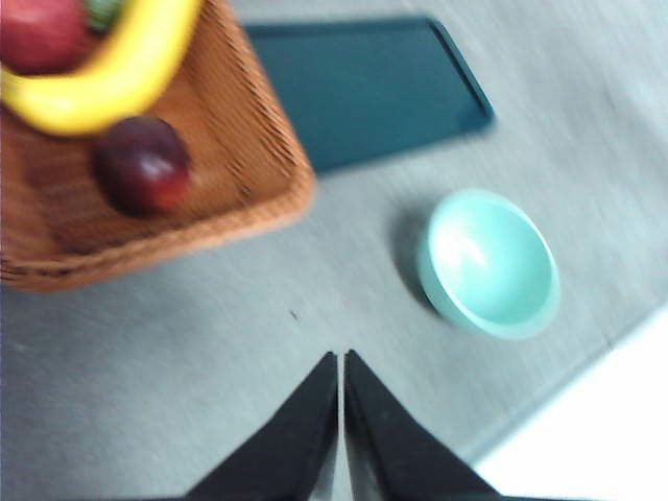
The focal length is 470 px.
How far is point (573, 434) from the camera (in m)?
0.412
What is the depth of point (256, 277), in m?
0.354
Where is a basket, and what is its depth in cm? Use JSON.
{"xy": [66, 240], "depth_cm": 30.5}
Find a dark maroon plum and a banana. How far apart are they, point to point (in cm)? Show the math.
Dark maroon plum: pixel (142, 161), depth ≈ 28.2 cm
Banana: pixel (130, 70), depth ≈ 31.8 cm
Offset in the image plane ≈ 7.1 cm
Depth offset = 31.8 − 28.2 = 3.6 cm
Straight-line distance = √(offset in the image plane² + depth offset²) = √(7.1² + 3.6²) = 8.0 cm
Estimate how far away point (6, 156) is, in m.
0.298
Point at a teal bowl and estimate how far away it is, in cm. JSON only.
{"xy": [487, 273], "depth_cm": 44.0}
